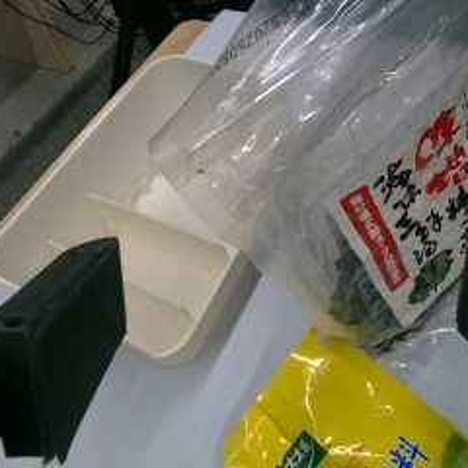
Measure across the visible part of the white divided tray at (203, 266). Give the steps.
Actual span ≈ 17.3 cm
Edge pixels: (71, 146), (245, 288)
Span in the image = sqrt((245 - 71)^2 + (288 - 146)^2) = 225 px
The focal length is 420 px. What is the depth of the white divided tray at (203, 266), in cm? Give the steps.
Depth = focal length * actual span / span in the image = 420 * 17.3 / 225 = 32.3 cm
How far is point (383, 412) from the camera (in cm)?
26.4
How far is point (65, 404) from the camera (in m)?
0.070
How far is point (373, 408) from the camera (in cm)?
26.5
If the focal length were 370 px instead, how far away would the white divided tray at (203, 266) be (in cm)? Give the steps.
Depth = focal length * actual span / span in the image = 370 * 17.3 / 225 = 28.4 cm
